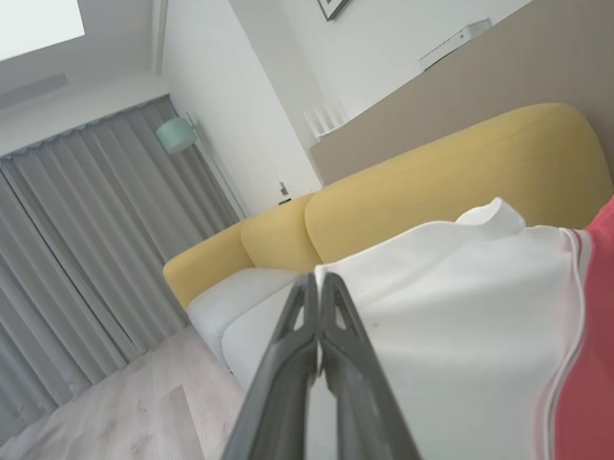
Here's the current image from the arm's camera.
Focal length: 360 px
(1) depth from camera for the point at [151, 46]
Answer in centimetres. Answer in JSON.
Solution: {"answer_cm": 315}
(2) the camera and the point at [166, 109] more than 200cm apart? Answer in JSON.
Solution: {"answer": true}
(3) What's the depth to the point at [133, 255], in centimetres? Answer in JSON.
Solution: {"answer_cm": 331}
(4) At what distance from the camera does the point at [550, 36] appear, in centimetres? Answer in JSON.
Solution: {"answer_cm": 80}
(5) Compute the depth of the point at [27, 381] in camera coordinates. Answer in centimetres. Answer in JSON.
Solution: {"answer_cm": 287}
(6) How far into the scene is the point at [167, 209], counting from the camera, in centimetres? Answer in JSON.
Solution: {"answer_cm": 347}
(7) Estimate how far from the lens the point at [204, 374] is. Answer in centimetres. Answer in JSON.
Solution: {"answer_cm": 207}
